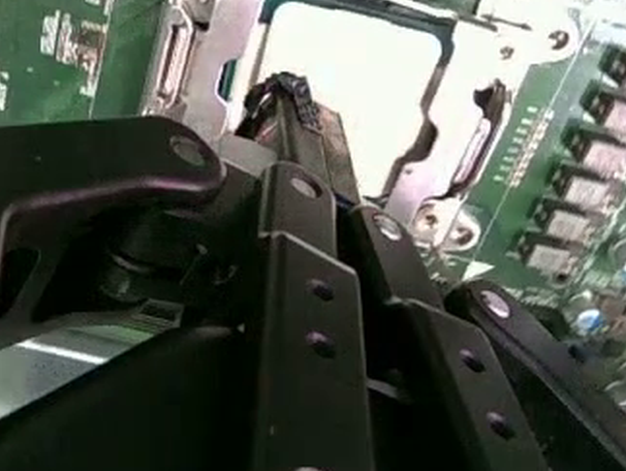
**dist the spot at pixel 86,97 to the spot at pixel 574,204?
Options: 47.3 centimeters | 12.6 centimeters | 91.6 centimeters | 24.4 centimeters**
12.6 centimeters

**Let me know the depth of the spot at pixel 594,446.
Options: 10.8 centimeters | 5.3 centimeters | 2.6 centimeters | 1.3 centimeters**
10.8 centimeters

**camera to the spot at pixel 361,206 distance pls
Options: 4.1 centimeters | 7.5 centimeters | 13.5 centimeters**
13.5 centimeters

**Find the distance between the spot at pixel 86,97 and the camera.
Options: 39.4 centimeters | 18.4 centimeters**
18.4 centimeters

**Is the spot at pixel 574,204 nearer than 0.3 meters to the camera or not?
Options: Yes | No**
Yes

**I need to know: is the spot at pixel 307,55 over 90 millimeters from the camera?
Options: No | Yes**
Yes

